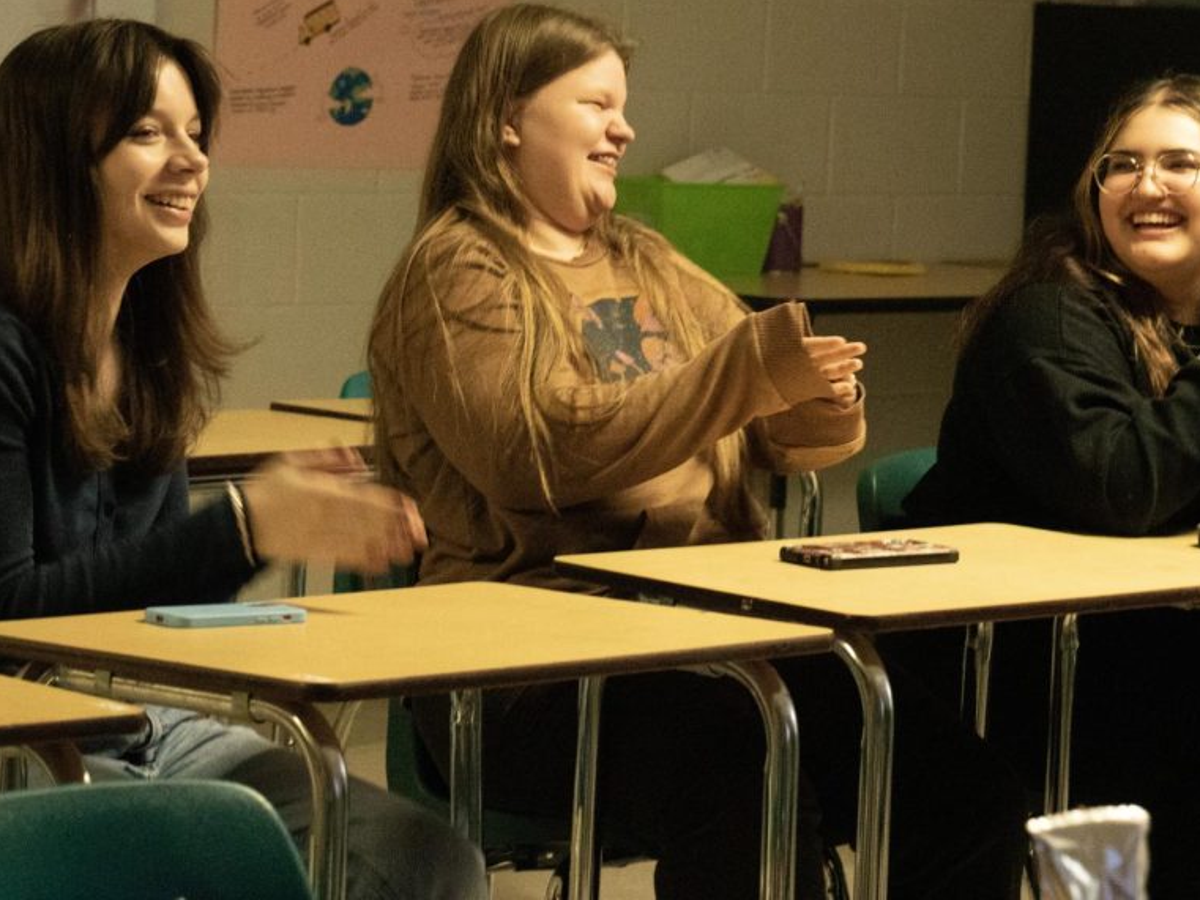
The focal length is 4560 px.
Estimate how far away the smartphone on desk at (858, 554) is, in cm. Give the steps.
Endpoints: (779, 559), (957, 549)
Real size ≈ 18.3 cm
Apparent size = √((957 - 779)² + (559 - 549)²) = 178 px
Distance = focal length · real size / apparent size = 4560 · 18.3 / 178 = 468.8 cm
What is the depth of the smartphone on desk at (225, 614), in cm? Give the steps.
Endpoints: (144, 619), (307, 612)
Real size ≈ 14.4 cm
Apparent size = √((307 - 144)² + (619 - 612)²) = 163 px
Distance = focal length · real size / apparent size = 4560 · 14.4 / 163 = 402.8 cm
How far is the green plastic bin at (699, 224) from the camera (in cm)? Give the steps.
Endpoints: (615, 207), (777, 221)
Real size ≈ 32.5 cm
Apparent size = √((777 - 615)² + (221 - 207)²) = 163 px
Distance = focal length · real size / apparent size = 4560 · 32.5 / 163 = 909.2 cm
